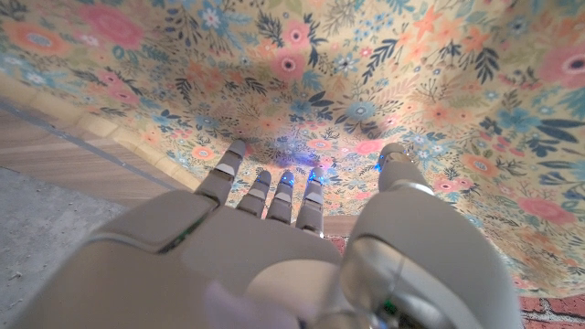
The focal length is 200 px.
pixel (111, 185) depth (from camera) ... 33.6 centimetres.
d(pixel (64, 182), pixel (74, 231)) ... 10.4 centimetres.
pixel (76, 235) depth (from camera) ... 38.8 centimetres.
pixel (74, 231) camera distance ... 38.5 centimetres.
